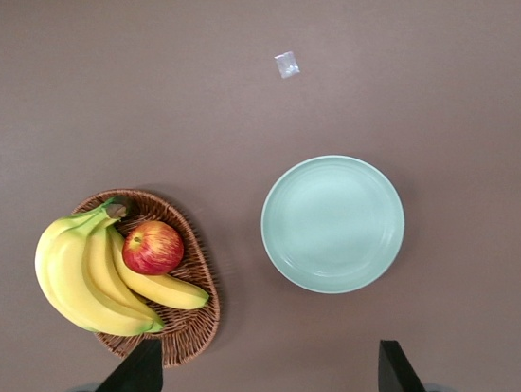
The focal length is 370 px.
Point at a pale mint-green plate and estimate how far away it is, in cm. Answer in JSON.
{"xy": [332, 223], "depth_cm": 53.1}
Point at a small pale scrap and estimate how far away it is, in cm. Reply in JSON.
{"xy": [286, 62], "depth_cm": 49.0}
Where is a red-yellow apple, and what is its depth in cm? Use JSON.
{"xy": [153, 248], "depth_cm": 47.6}
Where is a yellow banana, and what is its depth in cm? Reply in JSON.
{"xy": [164, 289], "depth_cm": 51.2}
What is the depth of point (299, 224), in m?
0.534
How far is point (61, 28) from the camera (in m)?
0.494
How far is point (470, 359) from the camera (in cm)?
57.2
